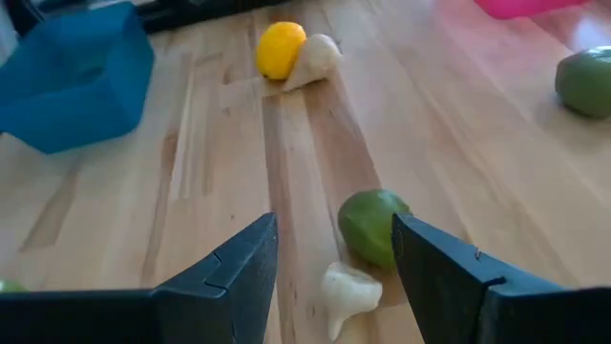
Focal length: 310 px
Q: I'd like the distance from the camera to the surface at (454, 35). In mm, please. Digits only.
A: 347
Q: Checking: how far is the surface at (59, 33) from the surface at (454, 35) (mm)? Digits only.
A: 480
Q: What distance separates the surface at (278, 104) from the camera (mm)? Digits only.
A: 320
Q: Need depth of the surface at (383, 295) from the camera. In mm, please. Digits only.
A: 190
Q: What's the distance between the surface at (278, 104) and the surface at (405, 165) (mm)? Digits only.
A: 146
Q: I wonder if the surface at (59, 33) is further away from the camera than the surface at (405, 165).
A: Yes
